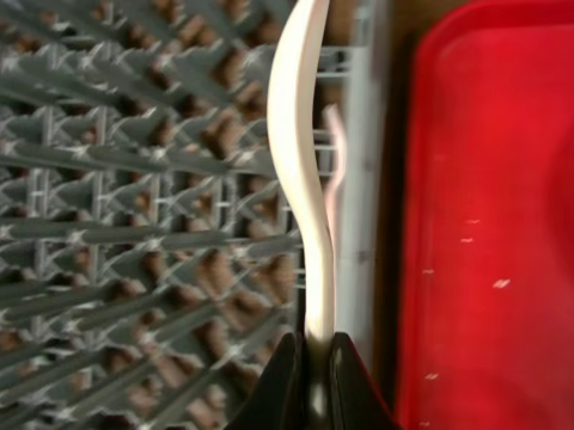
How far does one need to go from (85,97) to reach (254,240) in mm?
168

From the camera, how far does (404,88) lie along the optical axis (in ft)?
0.900

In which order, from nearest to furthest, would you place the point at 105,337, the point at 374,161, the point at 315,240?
the point at 315,240
the point at 374,161
the point at 105,337

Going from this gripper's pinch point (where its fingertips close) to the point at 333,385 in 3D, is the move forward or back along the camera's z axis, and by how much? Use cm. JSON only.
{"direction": "back", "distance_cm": 2.8}

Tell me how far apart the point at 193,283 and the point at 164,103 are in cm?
14.0

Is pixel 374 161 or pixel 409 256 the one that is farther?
pixel 409 256

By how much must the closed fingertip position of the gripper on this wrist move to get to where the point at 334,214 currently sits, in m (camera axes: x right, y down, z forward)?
(0.018, -0.034, 0.108)

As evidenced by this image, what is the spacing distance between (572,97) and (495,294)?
0.467ft

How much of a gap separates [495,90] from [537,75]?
28mm

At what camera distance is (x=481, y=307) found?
257mm

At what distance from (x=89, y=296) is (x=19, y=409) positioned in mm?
121

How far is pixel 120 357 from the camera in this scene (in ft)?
1.073

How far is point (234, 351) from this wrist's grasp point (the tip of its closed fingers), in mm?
199

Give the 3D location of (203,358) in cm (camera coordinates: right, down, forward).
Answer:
(-6.3, 11.1, 30.3)

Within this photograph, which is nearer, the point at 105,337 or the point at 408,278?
the point at 408,278

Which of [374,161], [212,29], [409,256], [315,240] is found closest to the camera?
[315,240]

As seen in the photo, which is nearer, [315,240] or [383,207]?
[315,240]

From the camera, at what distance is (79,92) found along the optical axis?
0.302 metres

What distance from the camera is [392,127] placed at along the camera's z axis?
27.5 centimetres

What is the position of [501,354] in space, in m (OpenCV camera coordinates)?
(0.148, 0.096, 0.253)

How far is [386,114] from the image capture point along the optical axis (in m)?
0.277

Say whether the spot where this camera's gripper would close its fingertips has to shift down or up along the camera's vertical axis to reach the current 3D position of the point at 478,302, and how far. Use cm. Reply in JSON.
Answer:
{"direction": "down", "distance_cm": 2.7}

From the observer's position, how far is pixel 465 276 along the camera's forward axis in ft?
0.852

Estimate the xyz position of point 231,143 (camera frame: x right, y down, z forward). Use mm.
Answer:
(-41, -53, 297)

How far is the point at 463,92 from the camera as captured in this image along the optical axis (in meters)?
0.261

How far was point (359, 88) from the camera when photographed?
0.609ft

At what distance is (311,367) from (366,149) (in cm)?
14.5
